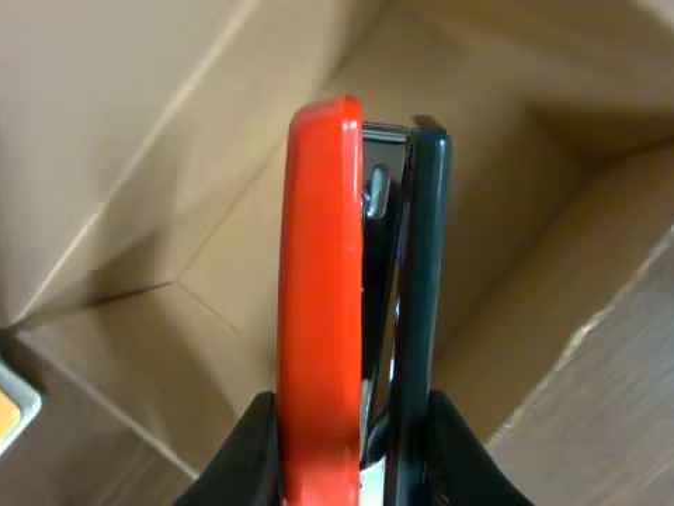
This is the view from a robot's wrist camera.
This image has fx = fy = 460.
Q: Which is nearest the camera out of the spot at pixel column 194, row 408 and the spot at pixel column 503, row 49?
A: spot at pixel column 194, row 408
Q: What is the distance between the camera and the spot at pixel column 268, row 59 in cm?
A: 16.2
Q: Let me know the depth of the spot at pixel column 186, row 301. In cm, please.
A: 23.1
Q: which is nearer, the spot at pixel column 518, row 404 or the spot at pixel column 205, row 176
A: spot at pixel column 518, row 404
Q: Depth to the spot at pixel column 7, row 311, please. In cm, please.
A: 14.9
